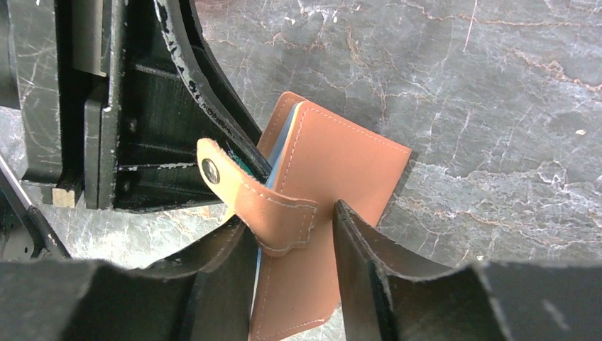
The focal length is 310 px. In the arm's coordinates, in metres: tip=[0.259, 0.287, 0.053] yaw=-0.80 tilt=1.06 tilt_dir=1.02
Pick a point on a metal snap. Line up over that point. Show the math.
Metal snap: pixel (207, 166)
Spot straight below the gripper: (326, 206)
Error right in the image ≈ -0.014 m
Error up in the image ≈ 0.014 m
Image right, in the arm's axes = (cos(yaw), sin(yaw)) = (cos(-0.80), sin(-0.80)) = (0.697, -0.717)
Image up, in the arm's axes = (-sin(yaw), cos(yaw)) = (0.717, 0.697)
Move = error right × image right + error up × image up = -0.014 × (0.697, -0.717) + 0.014 × (0.717, 0.697) = (0.000, 0.020) m
Target = tip + move = (0.259, 0.287) + (0.000, 0.020) = (0.259, 0.307) m
Length of the move = √(0.000² + 0.020²) = 0.02000 m
Lined up to begin with (within 0.02 m)? 0.02000 ≥ 0.02, so no
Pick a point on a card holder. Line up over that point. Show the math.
Card holder: pixel (341, 163)
Spot straight below the gripper: (326, 206)
Error right in the image ≈ 0.023 m
Error up in the image ≈ 0.019 m
Image right, in the arm's axes = (cos(yaw), sin(yaw)) = (cos(-0.80), sin(-0.80)) = (0.697, -0.717)
Image up, in the arm's axes = (-sin(yaw), cos(yaw)) = (0.717, 0.697)
Move = error right × image right + error up × image up = 0.023 × (0.697, -0.717) + 0.019 × (0.717, 0.697) = (0.030, -0.003) m
Target = tip + move = (0.259, 0.287) + (0.030, -0.003) = (0.289, 0.284) m
Length of the move = √(0.030² + (-0.003)²) = 0.030 m
Lined up to begin with (within 0.02 m)? 0.030 ≥ 0.02, so no
